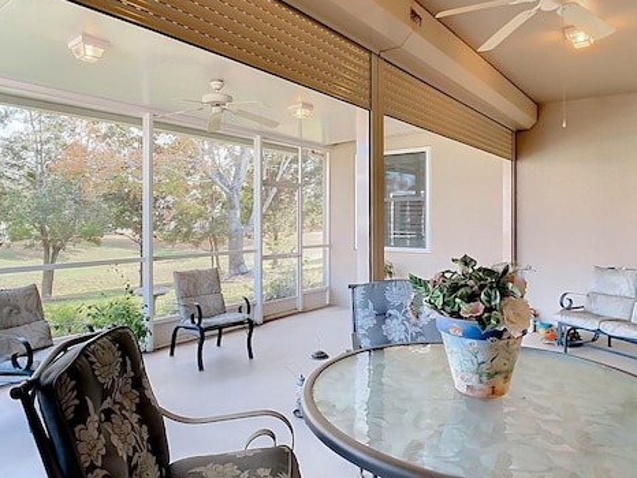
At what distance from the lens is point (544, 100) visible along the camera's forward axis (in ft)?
16.6

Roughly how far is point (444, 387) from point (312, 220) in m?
5.45

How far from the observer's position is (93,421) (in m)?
1.23

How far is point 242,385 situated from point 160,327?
1703 mm

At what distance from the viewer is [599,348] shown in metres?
4.45

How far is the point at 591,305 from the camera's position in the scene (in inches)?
183

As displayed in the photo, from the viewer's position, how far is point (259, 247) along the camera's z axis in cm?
595

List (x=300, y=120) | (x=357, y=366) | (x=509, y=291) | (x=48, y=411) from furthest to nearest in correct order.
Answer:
(x=300, y=120)
(x=357, y=366)
(x=509, y=291)
(x=48, y=411)

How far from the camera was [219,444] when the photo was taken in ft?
8.57

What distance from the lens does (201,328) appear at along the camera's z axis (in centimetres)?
411

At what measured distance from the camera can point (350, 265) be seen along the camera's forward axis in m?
6.92

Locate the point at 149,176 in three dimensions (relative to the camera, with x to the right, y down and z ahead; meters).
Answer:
(-1.87, -0.69, 4.66)

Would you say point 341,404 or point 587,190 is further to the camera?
point 587,190

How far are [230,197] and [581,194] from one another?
14.3 ft

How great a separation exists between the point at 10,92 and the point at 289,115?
2.75 meters

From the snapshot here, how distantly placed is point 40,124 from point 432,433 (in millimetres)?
4410

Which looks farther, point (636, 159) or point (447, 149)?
point (447, 149)

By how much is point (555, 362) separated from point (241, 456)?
1423 mm

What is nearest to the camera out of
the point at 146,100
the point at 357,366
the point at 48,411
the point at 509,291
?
the point at 48,411

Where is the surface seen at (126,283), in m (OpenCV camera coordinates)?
(-2.09, 0.48, 4.62)

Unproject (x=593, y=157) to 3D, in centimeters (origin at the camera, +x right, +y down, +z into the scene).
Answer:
(318, -94, 491)

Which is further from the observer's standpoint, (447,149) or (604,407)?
(447,149)

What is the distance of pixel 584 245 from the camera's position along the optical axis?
5.03 meters
